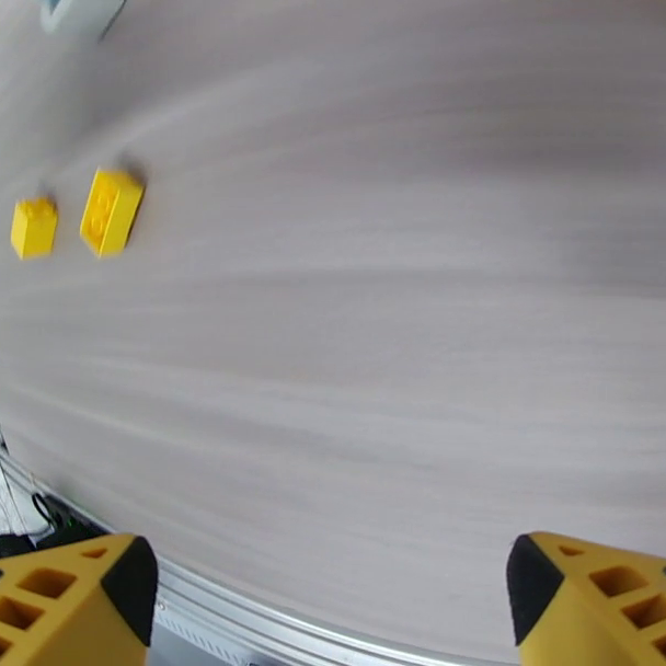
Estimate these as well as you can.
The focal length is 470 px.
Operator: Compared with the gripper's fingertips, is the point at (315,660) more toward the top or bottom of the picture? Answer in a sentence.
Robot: The point at (315,660) is closer to the bottom edge than the gripper's fingertips.
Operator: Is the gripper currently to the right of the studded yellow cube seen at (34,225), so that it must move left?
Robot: Yes.
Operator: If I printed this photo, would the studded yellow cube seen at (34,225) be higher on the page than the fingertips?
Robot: Yes.
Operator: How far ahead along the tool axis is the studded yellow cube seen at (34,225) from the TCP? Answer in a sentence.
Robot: To be level with the studded yellow cube seen at (34,225), the gripper must still advance 25.4 cm.
